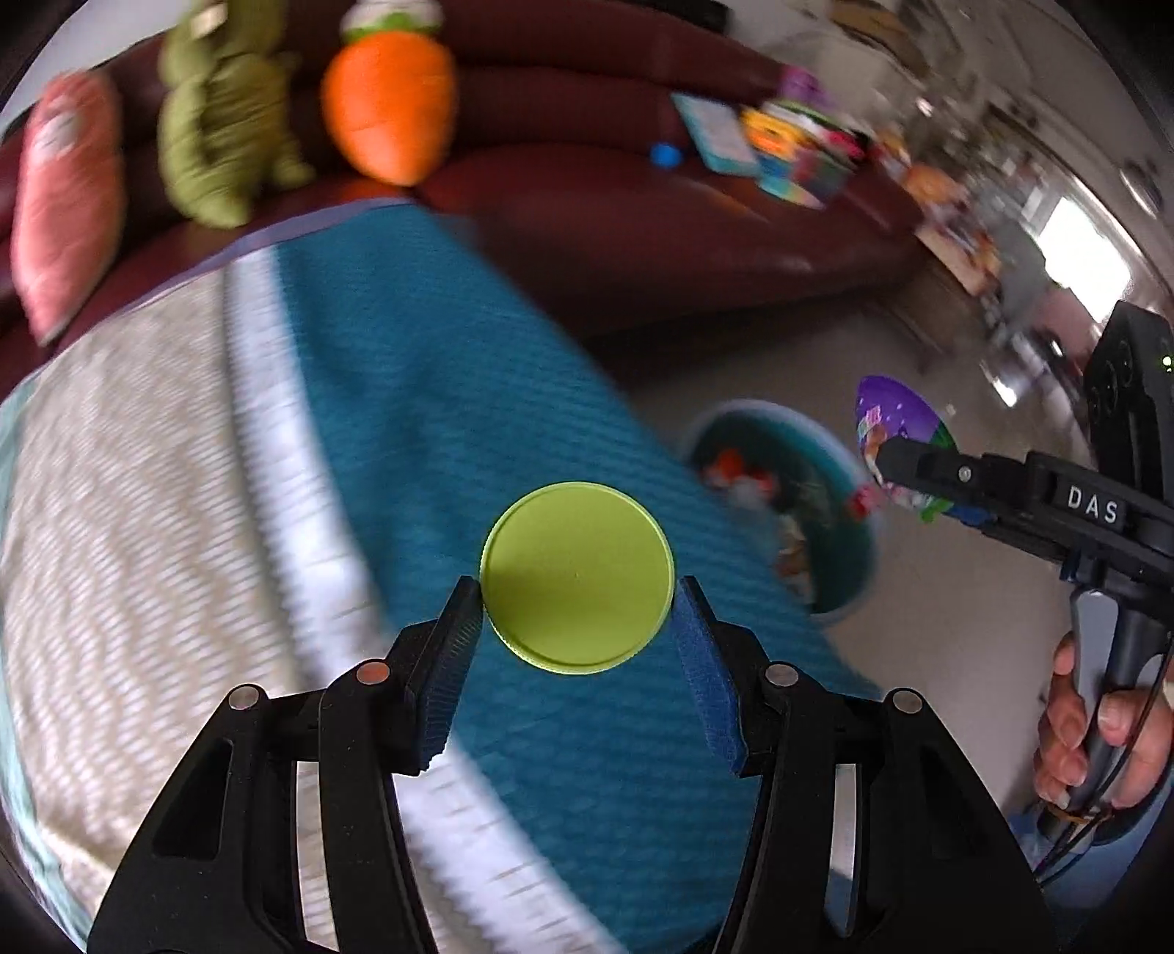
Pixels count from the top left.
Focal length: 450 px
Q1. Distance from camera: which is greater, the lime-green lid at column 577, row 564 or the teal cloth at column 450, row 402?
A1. the teal cloth

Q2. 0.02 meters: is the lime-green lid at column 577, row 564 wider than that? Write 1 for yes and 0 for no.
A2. 1

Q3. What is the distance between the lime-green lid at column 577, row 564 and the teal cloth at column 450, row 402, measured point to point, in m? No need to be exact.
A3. 0.19 meters

